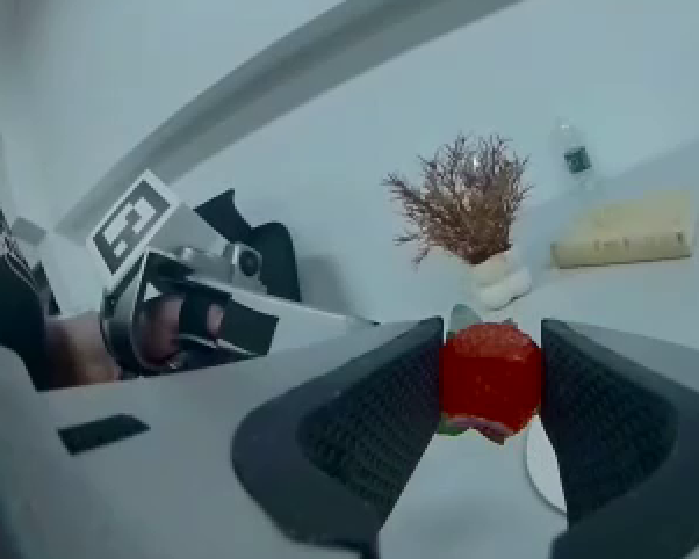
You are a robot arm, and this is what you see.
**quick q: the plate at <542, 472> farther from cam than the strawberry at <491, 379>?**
Yes.

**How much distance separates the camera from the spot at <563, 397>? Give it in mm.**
Roughly 93 millimetres.

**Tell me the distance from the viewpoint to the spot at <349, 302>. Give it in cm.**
Roughly 130.5 centimetres.

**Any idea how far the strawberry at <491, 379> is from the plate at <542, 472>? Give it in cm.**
Roughly 19.9 centimetres.

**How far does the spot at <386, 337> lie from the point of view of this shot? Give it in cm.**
Roughly 10.4 centimetres.

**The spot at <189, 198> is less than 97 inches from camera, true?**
Yes.

